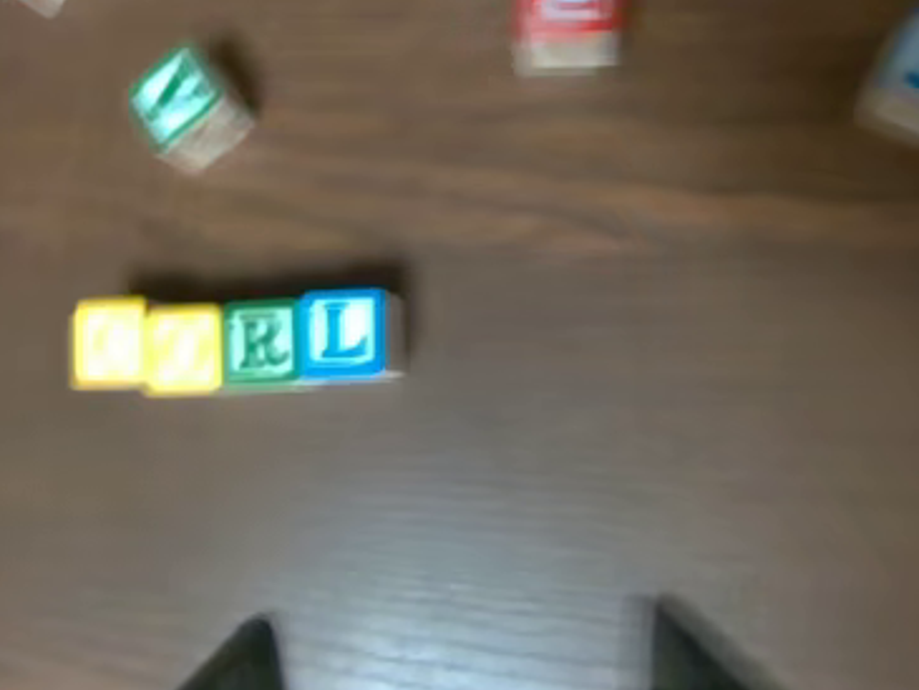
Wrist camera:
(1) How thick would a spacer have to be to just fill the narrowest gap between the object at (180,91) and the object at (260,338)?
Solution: 64 millimetres.
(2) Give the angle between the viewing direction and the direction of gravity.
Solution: 11°.
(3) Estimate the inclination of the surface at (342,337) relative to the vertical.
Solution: 88°.
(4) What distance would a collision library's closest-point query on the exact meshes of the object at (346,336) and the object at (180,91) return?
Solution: 79 millimetres.
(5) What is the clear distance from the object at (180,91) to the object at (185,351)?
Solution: 60 millimetres.
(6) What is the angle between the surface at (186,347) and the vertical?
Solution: 90°.
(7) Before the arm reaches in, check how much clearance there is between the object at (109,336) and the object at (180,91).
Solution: 57 millimetres.
